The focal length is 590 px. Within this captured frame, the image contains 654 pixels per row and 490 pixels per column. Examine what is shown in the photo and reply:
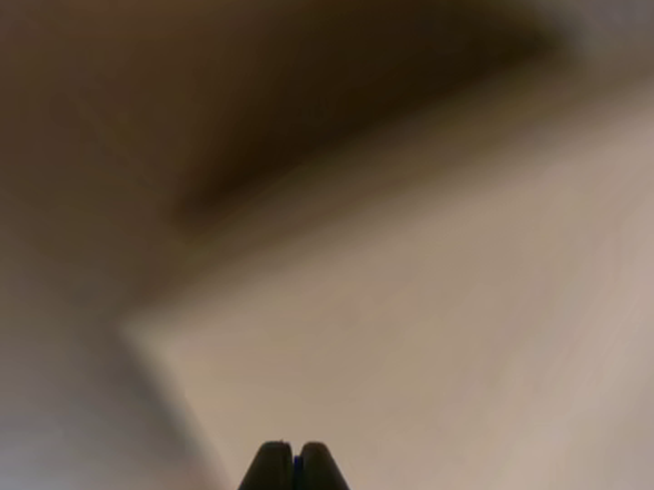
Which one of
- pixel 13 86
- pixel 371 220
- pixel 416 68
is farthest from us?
pixel 416 68

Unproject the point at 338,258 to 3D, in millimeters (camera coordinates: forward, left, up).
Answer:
(155, -3, -4)

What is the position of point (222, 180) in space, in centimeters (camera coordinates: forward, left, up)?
(22.5, 4.0, 2.5)

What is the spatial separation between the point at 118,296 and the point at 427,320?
0.127 meters

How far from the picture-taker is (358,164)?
0.766 feet

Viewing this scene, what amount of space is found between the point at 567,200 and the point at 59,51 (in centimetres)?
17.3

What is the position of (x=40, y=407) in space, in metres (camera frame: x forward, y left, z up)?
(0.232, 0.116, -0.066)

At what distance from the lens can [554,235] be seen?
16.8 cm

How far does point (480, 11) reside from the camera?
0.752ft

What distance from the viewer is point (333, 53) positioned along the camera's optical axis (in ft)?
0.728

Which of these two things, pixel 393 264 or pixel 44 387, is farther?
pixel 44 387

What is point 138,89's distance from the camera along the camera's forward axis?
0.211m

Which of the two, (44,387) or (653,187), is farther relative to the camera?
(44,387)

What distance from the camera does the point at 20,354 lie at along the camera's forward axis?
22.5 cm

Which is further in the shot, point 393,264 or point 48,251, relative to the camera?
point 48,251

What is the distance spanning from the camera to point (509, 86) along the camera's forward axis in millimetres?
238

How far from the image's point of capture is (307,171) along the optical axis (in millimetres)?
230

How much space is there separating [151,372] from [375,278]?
0.125 metres

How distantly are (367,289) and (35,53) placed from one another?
0.144 m

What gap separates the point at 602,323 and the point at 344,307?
7.9cm

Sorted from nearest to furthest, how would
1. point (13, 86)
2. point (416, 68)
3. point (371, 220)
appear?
point (371, 220), point (13, 86), point (416, 68)

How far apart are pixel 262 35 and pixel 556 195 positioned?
0.387 ft

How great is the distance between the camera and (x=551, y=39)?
0.779ft
